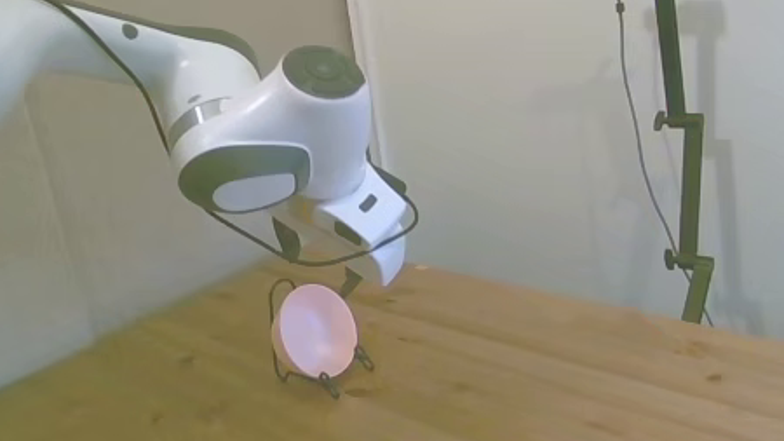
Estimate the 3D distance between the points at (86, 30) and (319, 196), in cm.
24.0
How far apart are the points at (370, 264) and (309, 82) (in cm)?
22.9
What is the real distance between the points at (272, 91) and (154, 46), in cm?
11.9
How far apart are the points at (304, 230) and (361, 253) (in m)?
0.080
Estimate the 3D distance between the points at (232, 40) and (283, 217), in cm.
21.1
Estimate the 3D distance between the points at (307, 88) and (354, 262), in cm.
23.8
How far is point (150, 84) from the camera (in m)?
0.613
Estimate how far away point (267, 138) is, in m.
0.561
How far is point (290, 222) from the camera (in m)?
0.753
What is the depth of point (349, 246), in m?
0.710
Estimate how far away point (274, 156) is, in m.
0.563
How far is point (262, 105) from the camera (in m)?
0.558
